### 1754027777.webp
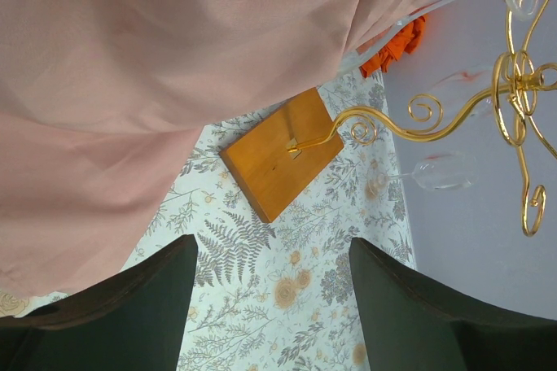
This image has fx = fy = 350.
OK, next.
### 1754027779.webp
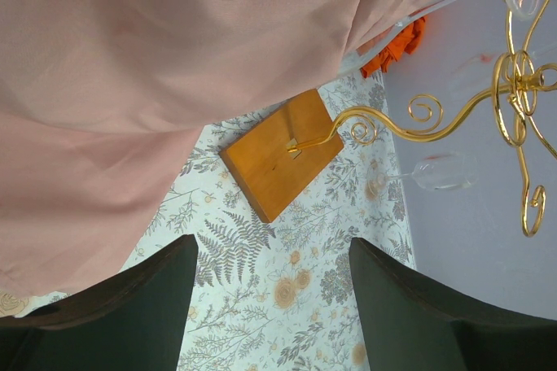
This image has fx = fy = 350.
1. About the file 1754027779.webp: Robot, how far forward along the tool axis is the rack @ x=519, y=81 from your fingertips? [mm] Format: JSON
{"answer_mm": 184}
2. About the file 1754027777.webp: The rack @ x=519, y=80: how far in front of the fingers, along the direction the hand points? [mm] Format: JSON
{"answer_mm": 184}
